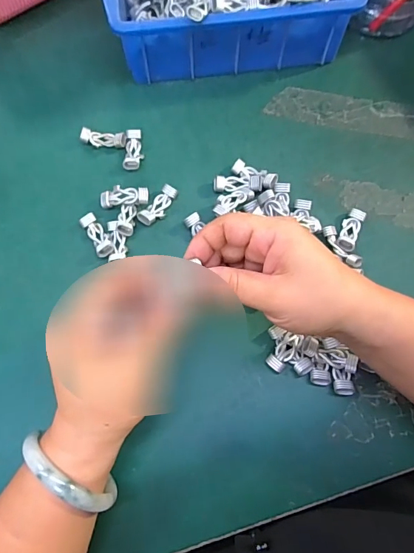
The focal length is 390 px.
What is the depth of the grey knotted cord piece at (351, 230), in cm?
35.0
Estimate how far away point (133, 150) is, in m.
0.379
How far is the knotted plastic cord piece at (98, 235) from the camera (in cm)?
34.9
